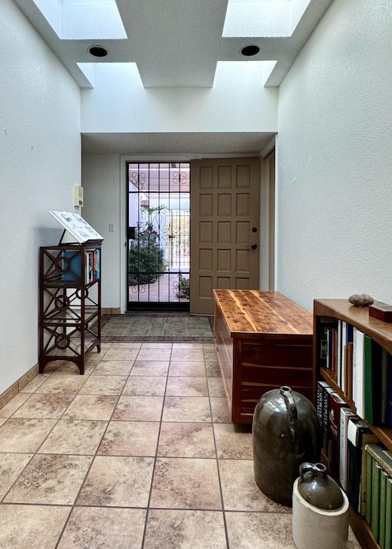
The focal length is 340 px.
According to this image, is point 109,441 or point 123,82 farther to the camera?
point 123,82

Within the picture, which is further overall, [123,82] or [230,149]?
[230,149]

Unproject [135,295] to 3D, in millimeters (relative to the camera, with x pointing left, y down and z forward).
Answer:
(929, 327, 5190)

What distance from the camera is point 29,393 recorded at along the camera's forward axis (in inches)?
91.2

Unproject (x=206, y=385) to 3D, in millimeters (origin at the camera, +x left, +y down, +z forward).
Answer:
(-76, 830, 2525)

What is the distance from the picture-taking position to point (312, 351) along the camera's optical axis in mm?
1716

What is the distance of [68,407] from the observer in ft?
6.96

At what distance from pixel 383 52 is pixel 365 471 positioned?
181 centimetres

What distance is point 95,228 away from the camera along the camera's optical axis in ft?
15.9

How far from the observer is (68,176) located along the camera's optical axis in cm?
336

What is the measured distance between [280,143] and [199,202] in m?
1.48

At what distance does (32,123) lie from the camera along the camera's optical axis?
2.53 m

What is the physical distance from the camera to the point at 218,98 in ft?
12.5

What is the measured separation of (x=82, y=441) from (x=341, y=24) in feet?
9.30

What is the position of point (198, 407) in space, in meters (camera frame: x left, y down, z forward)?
(-0.02, 0.86, 2.17)

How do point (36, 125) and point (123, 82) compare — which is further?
point (123, 82)

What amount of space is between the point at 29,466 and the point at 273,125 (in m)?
3.70

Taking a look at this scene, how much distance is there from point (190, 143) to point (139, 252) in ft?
5.55

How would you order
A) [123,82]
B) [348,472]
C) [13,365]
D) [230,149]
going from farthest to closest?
[230,149]
[123,82]
[13,365]
[348,472]

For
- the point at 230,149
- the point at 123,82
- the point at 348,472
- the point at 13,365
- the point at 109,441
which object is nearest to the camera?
the point at 348,472

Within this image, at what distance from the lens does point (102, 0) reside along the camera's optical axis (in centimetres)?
269

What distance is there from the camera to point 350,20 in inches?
81.9

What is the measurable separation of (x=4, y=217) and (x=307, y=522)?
7.31 feet
